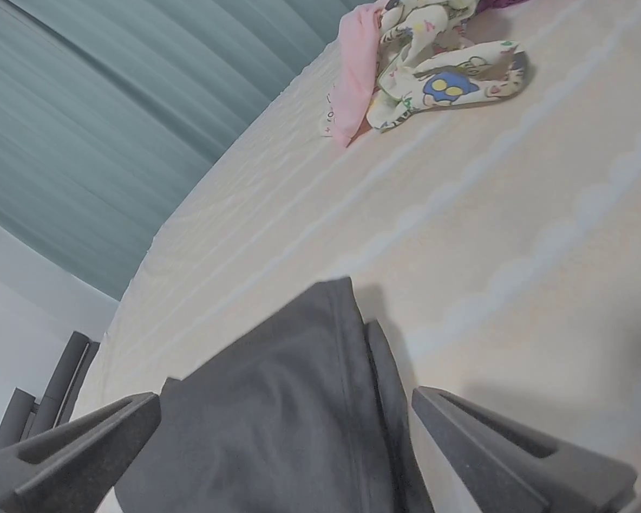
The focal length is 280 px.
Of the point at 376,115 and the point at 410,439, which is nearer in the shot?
the point at 410,439

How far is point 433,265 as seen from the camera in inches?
6.28

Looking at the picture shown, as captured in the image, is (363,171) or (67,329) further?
(67,329)

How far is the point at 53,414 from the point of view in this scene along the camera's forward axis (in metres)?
1.251

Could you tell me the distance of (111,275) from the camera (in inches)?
76.96

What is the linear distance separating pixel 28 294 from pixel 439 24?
9.034 feet

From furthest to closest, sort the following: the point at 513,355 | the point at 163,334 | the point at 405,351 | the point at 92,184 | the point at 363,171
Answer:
1. the point at 92,184
2. the point at 163,334
3. the point at 363,171
4. the point at 405,351
5. the point at 513,355

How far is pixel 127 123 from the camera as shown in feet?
4.205

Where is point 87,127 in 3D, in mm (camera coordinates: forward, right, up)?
(1228, -1363, 784)

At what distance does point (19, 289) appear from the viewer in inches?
56.22

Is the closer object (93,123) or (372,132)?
(372,132)

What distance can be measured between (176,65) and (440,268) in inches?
63.64

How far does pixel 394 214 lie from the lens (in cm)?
20.4

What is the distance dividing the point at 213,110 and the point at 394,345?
5.201 feet

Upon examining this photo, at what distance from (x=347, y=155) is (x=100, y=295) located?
2.673 metres

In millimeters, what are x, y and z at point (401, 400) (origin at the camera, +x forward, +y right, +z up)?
(123, 40, -67)

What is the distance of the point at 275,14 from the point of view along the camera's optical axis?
1.093 metres

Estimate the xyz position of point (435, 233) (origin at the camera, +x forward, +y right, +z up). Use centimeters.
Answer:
(17.0, 7.1, 1.4)

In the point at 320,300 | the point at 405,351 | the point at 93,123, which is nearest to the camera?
the point at 405,351

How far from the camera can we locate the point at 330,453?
115 mm

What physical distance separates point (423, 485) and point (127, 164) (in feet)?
6.353

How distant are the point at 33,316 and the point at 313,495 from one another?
8.749 feet

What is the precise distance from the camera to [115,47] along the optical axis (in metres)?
1.004
